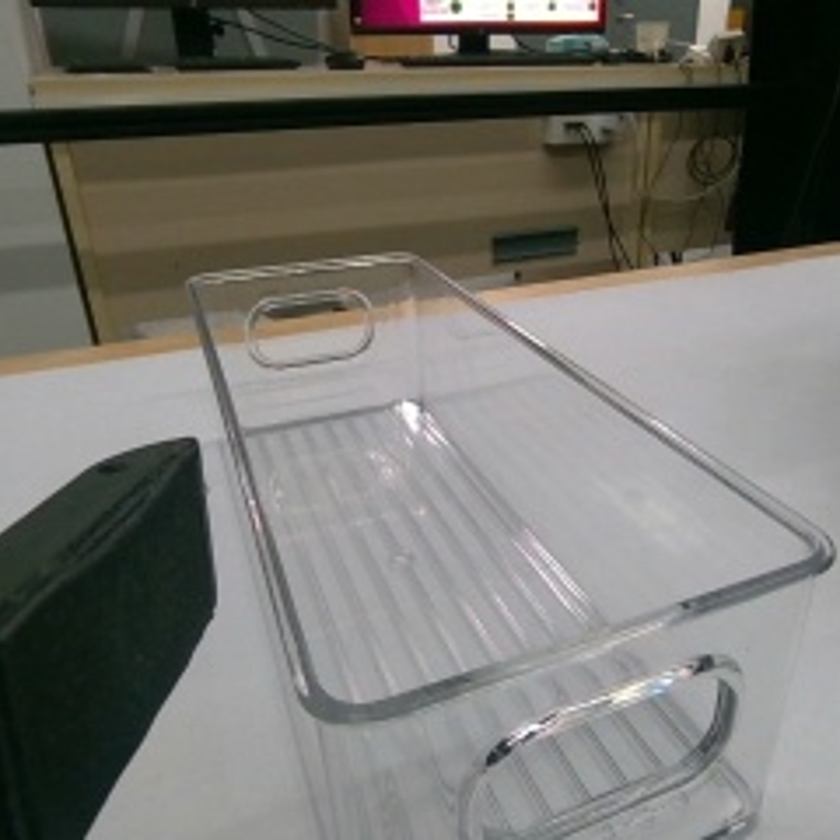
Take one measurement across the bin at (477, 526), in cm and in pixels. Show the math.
Physical size ≈ 10.9 cm
Edges: (250, 546), (834, 546)
Size in the image = 834 - 250 = 584 px
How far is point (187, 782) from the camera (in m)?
0.190
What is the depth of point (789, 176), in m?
1.463
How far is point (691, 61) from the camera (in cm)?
168.5
